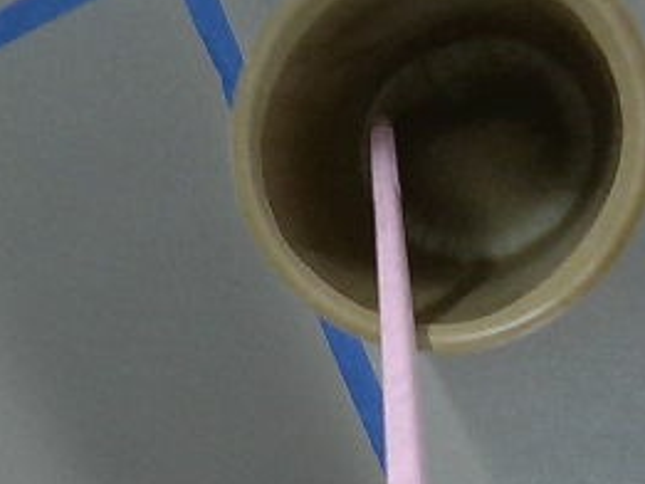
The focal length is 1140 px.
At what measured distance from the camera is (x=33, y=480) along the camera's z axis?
1.243 ft

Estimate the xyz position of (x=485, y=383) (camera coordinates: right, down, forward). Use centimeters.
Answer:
(5.0, 4.3, 34.7)

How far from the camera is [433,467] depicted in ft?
1.155

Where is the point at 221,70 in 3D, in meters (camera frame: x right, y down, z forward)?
(-0.031, -0.052, 0.356)

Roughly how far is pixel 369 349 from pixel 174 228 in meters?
0.072

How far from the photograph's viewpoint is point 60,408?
14.77 inches

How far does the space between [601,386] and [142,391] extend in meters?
0.146

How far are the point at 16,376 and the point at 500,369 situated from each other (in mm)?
159

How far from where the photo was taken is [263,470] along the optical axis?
1.190 feet

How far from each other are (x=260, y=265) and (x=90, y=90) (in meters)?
0.076

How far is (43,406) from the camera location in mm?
376

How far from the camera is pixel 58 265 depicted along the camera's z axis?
1.219ft

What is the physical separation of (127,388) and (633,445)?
6.34 inches

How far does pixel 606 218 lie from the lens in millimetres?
217

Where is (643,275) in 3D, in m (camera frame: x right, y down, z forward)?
(0.094, 0.010, 0.335)

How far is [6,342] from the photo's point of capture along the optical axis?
377mm

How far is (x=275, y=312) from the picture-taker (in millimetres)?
358
